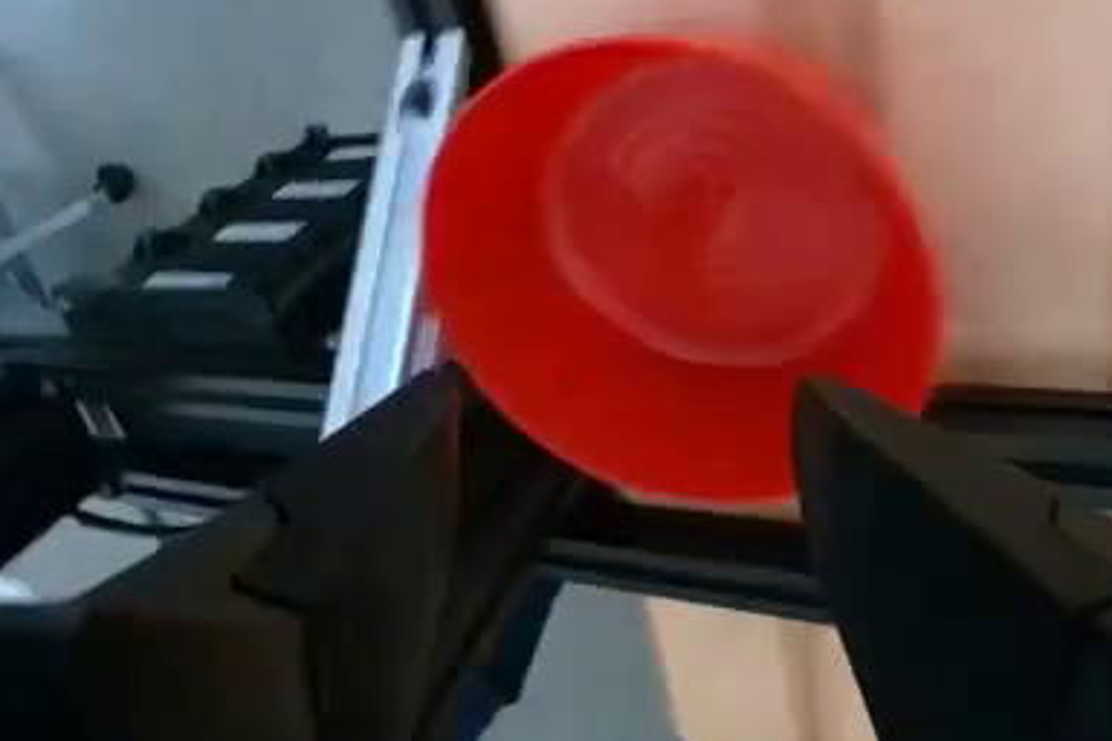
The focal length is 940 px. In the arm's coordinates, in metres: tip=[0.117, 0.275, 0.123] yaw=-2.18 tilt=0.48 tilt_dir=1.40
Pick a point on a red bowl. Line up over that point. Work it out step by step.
Red bowl: at (681, 261)
Going straight down, the gripper lands at: (844, 70)
Error right in the picture ~ -0.033 m
Error up in the picture ~ -0.058 m
Picture right, in the arm's axes = (cos(yaw), sin(yaw)) = (cos(-2.18), sin(-2.18)) = (-0.572, -0.820)
Picture up, in the arm's axes = (-sin(yaw), cos(yaw)) = (0.820, -0.572)
Move = error right * picture right + error up * picture up = -0.033 * (-0.572, -0.820) + (-0.058) * (0.820, -0.572) = (-0.029, 0.060) m
Target = tip + move = (0.117, 0.275) + (-0.029, 0.060) = (0.088, 0.335) m
Length of the move = sqrt((-0.029)**2 + 0.060**2) = 0.067 m
Lined up already (within 0.02 m)? 0.067 >= 0.02, so no
